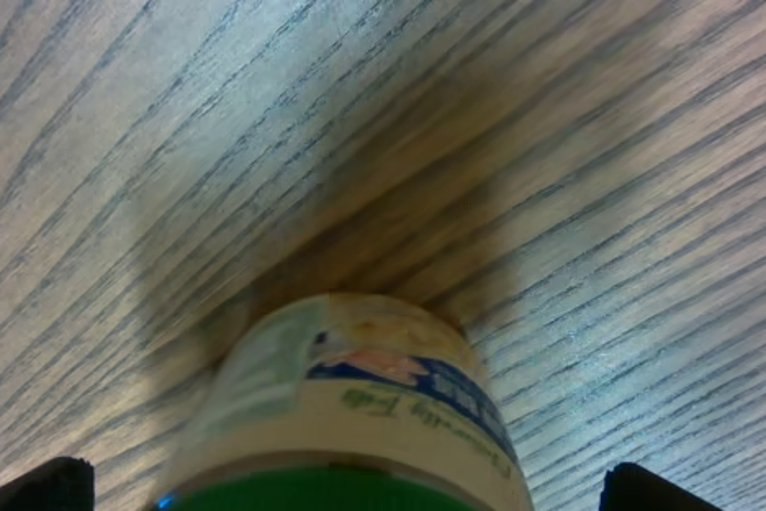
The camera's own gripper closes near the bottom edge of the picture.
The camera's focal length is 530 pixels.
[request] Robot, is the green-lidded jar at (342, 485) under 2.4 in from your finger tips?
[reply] yes
